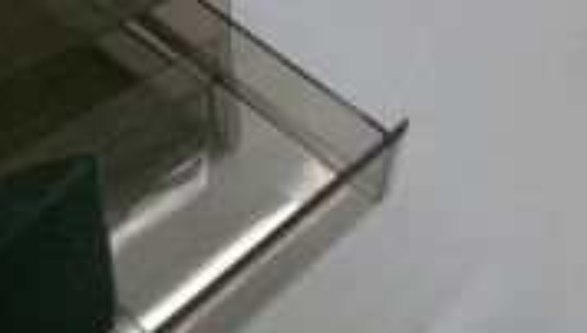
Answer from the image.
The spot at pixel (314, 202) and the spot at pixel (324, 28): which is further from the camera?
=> spot at pixel (324, 28)
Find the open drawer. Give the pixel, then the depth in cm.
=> (242, 176), 24.9cm
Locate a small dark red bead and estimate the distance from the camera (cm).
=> small dark red bead not visible
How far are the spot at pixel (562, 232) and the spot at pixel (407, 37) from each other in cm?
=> 11.2
